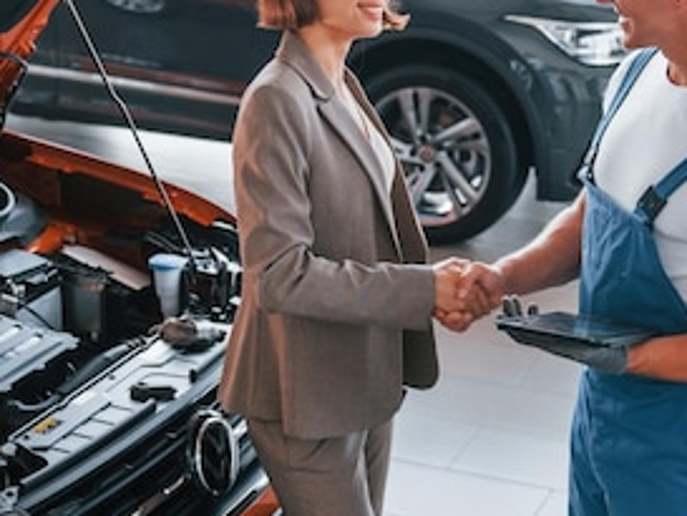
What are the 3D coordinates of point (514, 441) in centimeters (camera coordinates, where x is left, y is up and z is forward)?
(-46, -50, 448)

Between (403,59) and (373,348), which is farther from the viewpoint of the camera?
(403,59)

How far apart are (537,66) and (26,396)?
124 inches

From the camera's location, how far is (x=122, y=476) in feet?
8.83

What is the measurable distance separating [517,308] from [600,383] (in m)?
0.18

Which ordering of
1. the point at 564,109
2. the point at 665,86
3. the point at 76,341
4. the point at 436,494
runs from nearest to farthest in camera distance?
the point at 665,86, the point at 76,341, the point at 436,494, the point at 564,109

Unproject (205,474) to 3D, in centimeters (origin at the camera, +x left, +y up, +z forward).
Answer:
(23, -36, 275)

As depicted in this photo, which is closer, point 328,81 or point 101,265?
point 328,81

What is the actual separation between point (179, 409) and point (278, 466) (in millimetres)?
263

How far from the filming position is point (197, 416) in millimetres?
2793

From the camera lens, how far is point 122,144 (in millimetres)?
7079

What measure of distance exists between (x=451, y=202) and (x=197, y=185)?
109cm

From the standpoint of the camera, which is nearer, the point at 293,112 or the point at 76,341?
the point at 293,112

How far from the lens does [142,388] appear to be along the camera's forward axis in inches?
113

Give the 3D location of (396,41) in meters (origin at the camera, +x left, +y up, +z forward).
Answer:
(-0.19, 0.77, 5.92)

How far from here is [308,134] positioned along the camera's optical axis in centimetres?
252

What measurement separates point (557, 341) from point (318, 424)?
408 millimetres

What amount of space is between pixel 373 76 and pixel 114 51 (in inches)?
38.8

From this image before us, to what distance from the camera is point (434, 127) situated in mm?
5990

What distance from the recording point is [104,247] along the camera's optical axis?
3.64 meters

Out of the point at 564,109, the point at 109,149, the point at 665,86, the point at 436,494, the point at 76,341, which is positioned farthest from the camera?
the point at 109,149

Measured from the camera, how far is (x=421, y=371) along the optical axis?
282cm

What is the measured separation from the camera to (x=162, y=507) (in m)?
2.70
